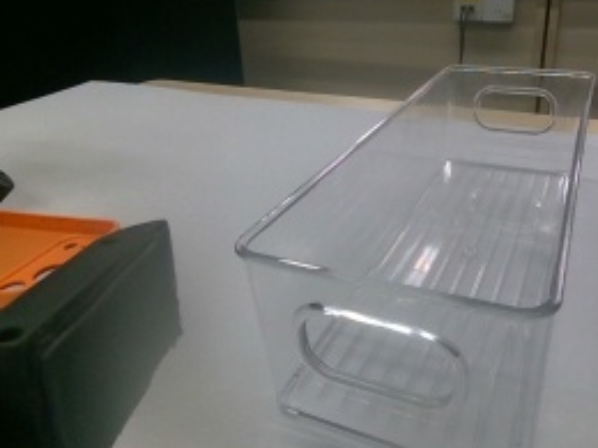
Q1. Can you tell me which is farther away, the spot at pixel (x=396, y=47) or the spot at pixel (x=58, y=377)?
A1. For the spot at pixel (x=396, y=47) versus the spot at pixel (x=58, y=377), the deeper object is the spot at pixel (x=396, y=47).

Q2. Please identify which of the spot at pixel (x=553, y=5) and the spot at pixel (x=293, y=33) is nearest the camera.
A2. When the spot at pixel (x=553, y=5) and the spot at pixel (x=293, y=33) are compared by distance to the camera, the closer is the spot at pixel (x=553, y=5).

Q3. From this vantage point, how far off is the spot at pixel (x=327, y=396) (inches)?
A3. The spot at pixel (x=327, y=396) is at a depth of 7.1 inches.

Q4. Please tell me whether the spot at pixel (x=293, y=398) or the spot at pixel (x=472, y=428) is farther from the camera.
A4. As for the spot at pixel (x=293, y=398) and the spot at pixel (x=472, y=428), the farther away is the spot at pixel (x=293, y=398).

